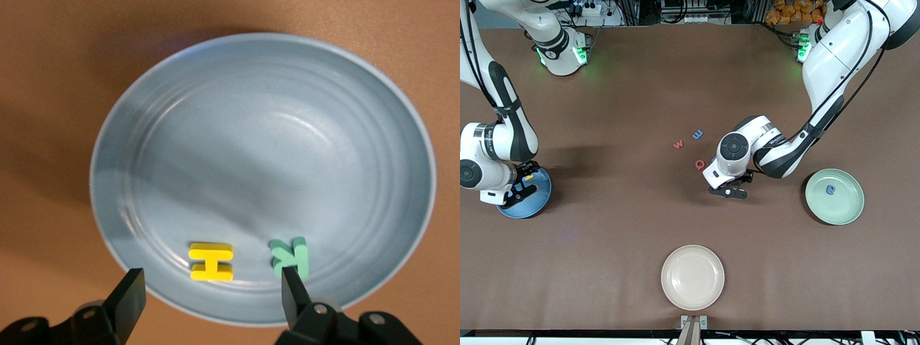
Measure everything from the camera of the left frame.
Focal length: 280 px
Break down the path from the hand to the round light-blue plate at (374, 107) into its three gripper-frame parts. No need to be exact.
3 in right, 4 in up, 1 in back.

